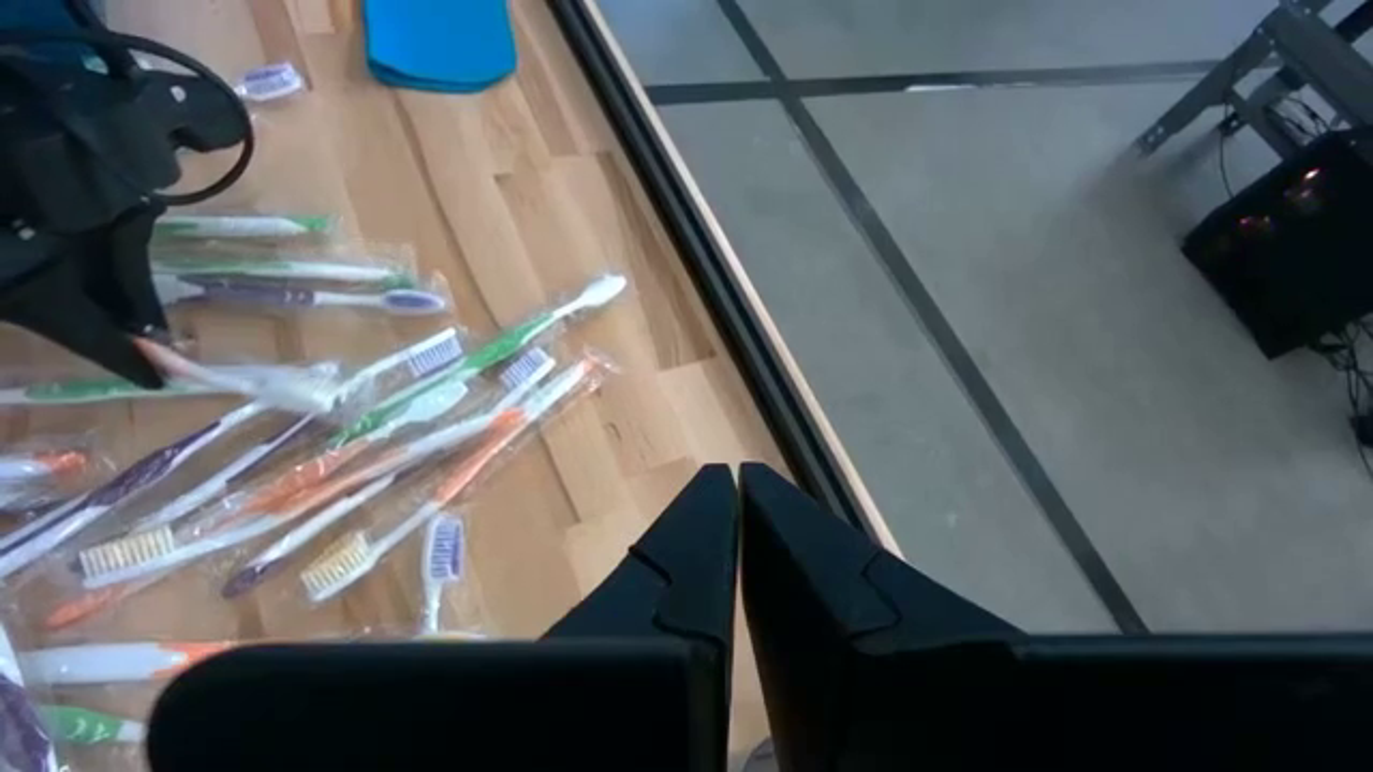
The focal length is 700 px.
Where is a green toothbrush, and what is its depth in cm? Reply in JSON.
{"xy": [597, 292], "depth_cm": 41.1}
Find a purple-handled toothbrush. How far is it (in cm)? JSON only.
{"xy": [222, 290], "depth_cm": 35.1}
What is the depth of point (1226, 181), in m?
2.59
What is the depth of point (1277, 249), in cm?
206.6
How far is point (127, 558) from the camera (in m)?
0.28
